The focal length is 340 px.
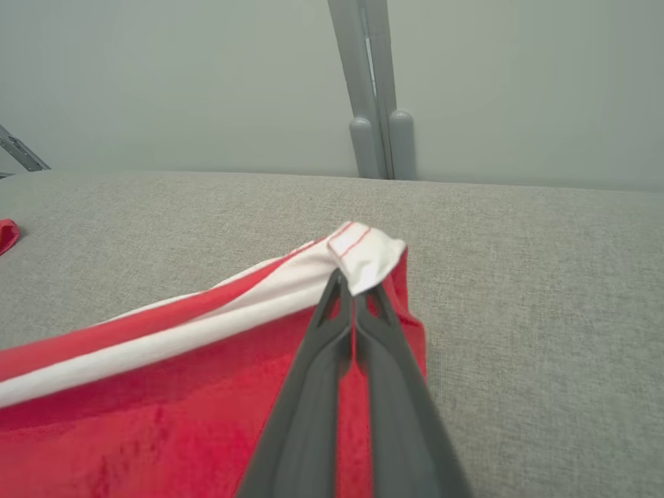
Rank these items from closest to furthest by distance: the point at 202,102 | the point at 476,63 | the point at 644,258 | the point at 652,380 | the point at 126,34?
1. the point at 652,380
2. the point at 644,258
3. the point at 476,63
4. the point at 126,34
5. the point at 202,102

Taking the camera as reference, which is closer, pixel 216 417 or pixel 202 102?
pixel 216 417

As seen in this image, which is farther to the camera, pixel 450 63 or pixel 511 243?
pixel 450 63

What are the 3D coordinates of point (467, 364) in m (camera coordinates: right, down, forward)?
(0.073, 0.062, 0.181)

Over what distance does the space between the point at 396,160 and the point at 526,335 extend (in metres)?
0.455

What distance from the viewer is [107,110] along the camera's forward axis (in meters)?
0.664

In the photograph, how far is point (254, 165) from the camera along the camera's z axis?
0.683 m

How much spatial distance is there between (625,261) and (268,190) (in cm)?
27.4

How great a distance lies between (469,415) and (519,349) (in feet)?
0.150

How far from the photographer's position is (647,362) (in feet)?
0.540

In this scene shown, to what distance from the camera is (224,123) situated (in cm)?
62.2

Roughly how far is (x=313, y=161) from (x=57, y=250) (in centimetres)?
43.4

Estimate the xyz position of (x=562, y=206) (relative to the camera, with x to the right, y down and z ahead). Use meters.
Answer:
(0.168, -0.031, 0.241)

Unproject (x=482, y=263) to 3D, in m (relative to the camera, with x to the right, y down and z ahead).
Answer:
(0.099, 0.010, 0.221)

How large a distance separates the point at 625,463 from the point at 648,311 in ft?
0.282

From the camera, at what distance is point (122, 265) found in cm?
27.7

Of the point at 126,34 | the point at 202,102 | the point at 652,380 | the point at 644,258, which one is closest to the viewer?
the point at 652,380

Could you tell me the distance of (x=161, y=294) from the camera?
0.248 metres

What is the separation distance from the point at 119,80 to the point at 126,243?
44.8 centimetres

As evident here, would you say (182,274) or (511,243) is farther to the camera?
(182,274)

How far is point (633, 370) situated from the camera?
0.164 meters

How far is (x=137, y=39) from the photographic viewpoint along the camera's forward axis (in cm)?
49.1

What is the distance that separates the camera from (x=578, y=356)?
0.173 m
